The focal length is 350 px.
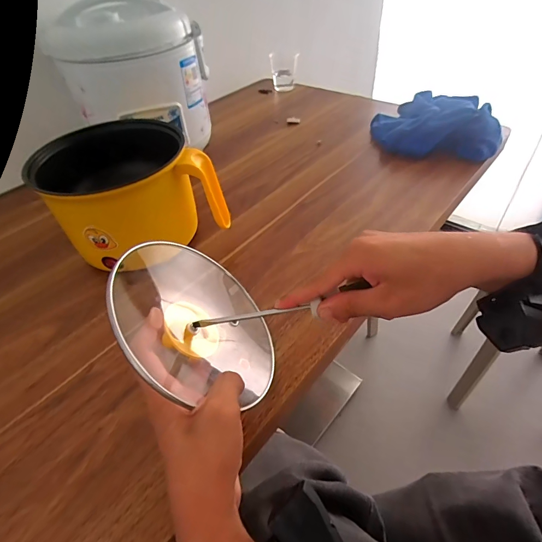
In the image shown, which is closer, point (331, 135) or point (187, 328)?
point (187, 328)

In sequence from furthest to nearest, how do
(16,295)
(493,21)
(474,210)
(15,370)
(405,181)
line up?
(474,210) → (493,21) → (405,181) → (16,295) → (15,370)

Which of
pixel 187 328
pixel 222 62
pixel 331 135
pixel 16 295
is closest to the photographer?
pixel 187 328

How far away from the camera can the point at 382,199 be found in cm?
51.5

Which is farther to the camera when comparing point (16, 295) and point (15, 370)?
point (16, 295)

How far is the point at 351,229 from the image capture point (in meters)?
0.469

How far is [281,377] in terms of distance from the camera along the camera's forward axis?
326mm

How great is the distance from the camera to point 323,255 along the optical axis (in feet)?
1.429

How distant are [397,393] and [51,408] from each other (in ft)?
3.097

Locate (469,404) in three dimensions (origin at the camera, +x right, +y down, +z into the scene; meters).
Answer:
(0.565, 0.380, 1.004)

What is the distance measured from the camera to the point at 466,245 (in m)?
0.243

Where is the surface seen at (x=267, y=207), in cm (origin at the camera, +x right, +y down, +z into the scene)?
(-0.4, -9.4, 52.1)

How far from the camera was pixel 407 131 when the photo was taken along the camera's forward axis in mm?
588

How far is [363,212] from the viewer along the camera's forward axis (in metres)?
0.493

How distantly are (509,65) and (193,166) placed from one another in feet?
3.210

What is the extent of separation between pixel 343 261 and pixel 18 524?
0.310m

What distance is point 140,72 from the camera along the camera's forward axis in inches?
19.55

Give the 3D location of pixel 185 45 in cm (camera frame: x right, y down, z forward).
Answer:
(-13.1, -34.6, 54.1)

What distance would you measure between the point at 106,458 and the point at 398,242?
0.939 ft

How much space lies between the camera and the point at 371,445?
1026mm

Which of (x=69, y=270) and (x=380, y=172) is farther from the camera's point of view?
(x=380, y=172)

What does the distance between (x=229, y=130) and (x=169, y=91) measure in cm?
20.0

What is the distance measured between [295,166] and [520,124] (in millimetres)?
955
